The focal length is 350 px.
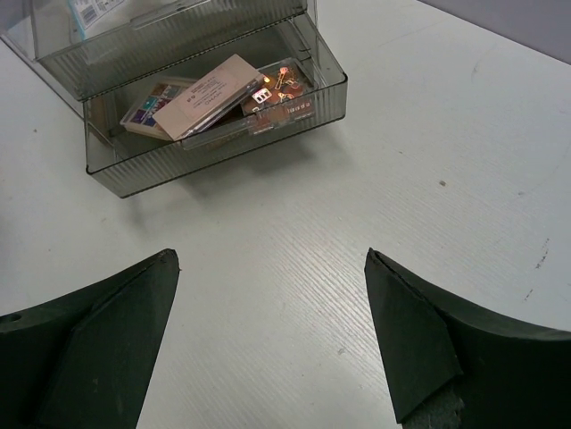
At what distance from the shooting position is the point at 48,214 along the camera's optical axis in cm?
41.5

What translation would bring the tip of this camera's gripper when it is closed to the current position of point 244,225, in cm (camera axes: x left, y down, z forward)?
(3.8, -1.1, 22.2)

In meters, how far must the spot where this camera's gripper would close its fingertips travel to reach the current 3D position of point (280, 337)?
0.192

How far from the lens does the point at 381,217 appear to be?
0.352 meters

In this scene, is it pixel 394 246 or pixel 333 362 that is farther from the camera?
pixel 394 246

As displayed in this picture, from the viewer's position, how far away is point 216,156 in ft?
1.103

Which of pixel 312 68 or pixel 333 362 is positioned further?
pixel 312 68

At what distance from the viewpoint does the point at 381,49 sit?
0.447m

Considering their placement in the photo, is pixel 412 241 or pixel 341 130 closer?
pixel 412 241

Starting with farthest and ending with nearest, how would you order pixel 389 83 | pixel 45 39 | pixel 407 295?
1. pixel 389 83
2. pixel 45 39
3. pixel 407 295

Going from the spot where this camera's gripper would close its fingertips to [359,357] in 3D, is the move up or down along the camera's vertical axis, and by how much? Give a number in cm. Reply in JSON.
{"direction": "down", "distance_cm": 10.3}

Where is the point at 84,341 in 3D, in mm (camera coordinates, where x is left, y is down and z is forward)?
(47, 28, 81)

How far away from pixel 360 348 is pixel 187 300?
171 millimetres

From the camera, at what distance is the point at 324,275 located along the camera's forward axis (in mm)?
336

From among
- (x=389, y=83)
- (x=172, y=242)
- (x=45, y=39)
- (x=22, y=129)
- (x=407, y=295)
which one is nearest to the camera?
(x=407, y=295)

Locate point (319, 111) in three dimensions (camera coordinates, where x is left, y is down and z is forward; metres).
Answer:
(-0.032, -0.102, 0.329)

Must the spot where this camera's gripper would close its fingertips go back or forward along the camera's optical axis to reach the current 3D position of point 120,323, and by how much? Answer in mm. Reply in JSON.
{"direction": "back", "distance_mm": 51}

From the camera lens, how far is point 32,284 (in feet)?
1.243

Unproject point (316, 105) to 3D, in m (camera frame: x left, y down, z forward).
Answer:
(-0.028, -0.105, 0.321)

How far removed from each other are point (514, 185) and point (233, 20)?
31.7cm

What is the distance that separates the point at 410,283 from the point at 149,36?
0.316 meters

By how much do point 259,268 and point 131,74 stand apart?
0.737 feet

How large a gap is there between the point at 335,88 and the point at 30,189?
1.300 ft

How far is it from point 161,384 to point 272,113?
26.5cm

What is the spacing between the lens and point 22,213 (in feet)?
1.385

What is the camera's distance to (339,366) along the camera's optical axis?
0.987 feet

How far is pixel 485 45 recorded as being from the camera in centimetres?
42.4
